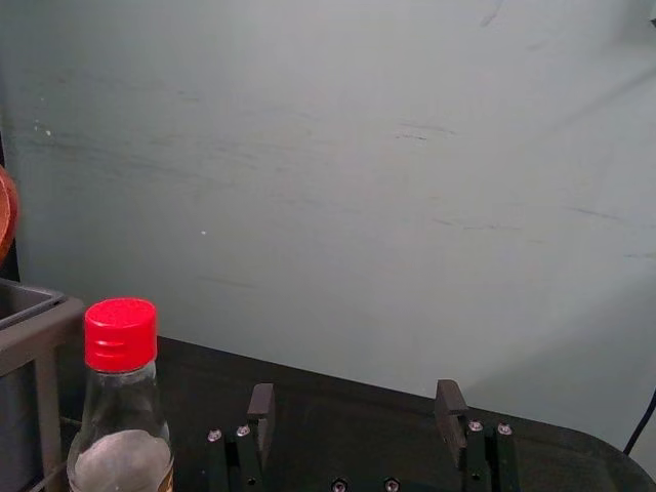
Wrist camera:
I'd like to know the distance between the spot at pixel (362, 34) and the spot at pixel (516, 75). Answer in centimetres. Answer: 24.2 centimetres
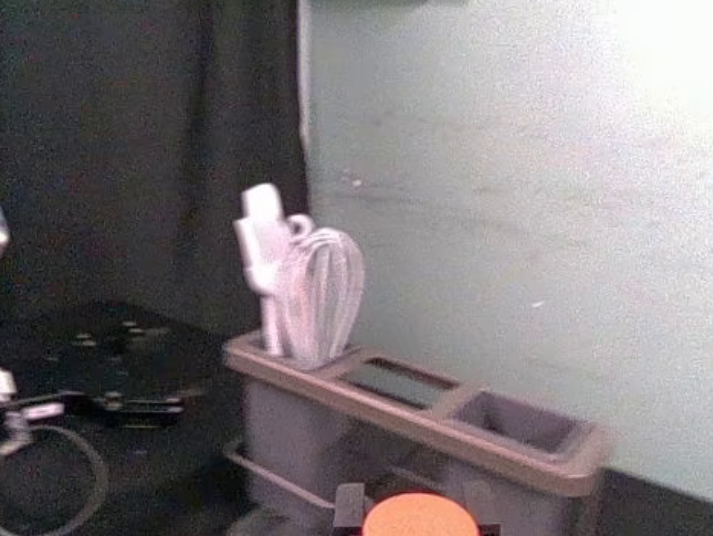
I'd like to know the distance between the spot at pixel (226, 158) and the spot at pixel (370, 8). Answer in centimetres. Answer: 32.2 centimetres
